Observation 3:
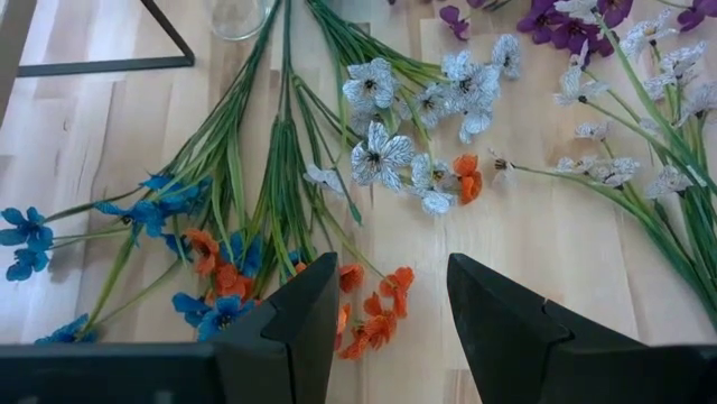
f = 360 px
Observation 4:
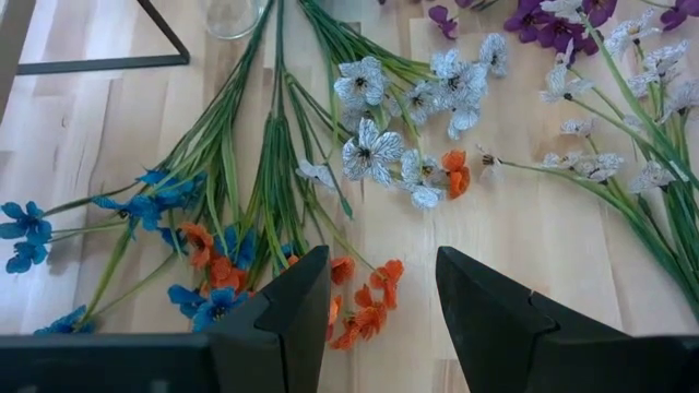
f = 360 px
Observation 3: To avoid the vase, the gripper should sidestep right.
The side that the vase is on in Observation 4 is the left.
